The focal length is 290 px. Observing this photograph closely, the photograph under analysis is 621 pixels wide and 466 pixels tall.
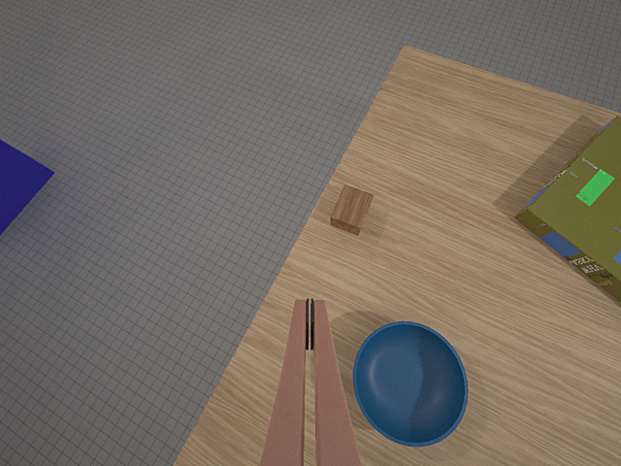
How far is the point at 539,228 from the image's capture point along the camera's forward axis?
318 millimetres

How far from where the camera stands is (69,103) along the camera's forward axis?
4.139 ft

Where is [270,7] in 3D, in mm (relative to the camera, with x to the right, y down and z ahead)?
(-191, -1069, 1398)

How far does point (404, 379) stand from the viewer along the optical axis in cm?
28.5

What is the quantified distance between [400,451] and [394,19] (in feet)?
5.27

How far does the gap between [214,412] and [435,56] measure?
0.52 metres

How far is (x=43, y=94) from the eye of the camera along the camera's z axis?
1.28m

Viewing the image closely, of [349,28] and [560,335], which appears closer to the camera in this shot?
[560,335]

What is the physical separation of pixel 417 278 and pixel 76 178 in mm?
1333

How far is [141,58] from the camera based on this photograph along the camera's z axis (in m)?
1.33

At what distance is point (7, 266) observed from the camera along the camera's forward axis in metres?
1.03

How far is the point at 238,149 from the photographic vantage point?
1.15m

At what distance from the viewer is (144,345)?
925 mm

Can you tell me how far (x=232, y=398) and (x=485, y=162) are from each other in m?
0.39

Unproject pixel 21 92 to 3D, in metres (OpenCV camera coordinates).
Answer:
(-1.266, -0.615, 1.294)

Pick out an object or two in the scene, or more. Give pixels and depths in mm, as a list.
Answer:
- bowl (410, 383): 284 mm
- block (351, 210): 320 mm

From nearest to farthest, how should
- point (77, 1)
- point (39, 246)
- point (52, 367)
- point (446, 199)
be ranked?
point (446, 199) → point (52, 367) → point (39, 246) → point (77, 1)

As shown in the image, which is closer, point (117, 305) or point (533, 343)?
point (533, 343)
